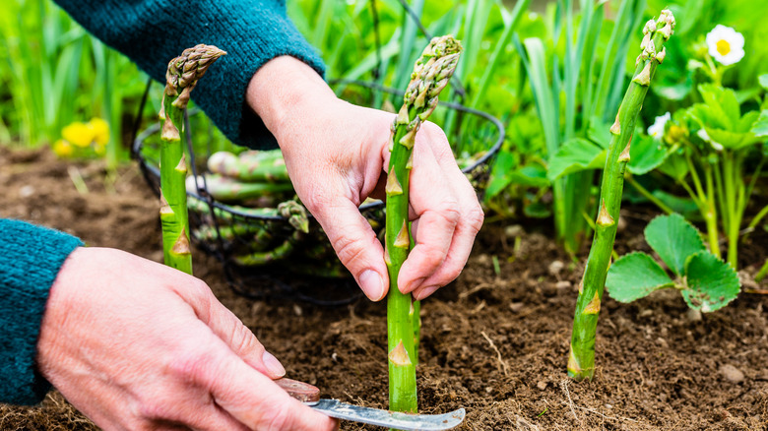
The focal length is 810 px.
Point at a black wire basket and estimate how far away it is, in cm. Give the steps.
Location: (277, 231)
Endpoints: (191, 234), (483, 184)
Span in pixels = √((483 - 191)² + (234 - 184)²) = 296 px
True span ≈ 20.0 cm
Distance = focal length × true span / span in pixels = 810 × 20.0 / 296 = 54.7 cm
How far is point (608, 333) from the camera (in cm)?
47.2
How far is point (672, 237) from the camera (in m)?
0.473
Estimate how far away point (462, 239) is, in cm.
36.0
